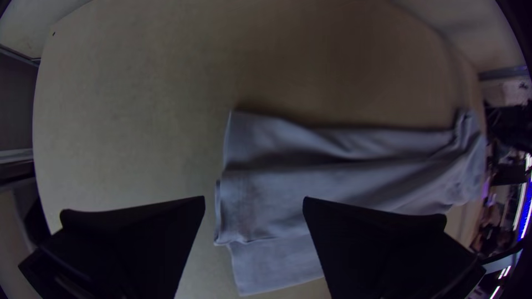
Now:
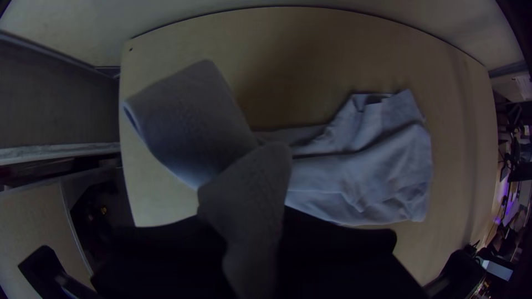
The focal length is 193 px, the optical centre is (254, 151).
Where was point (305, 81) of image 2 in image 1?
[260, 58]
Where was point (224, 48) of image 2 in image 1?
[146, 17]
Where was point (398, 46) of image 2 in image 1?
[392, 29]
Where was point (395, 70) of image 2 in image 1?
[391, 55]
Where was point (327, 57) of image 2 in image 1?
[297, 26]
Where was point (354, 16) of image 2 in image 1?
out of view
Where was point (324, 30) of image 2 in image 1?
out of view
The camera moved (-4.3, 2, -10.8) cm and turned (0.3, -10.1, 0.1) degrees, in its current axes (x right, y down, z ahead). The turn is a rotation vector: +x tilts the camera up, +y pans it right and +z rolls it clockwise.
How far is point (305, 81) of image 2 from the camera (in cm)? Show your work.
Same point in image 1: (260, 58)
Lens distortion: too large to triangulate
Depth ≈ 27.3 cm
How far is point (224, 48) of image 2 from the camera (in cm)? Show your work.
Same point in image 1: (146, 17)
Lens distortion: too large to triangulate
Depth ≈ 27.3 cm
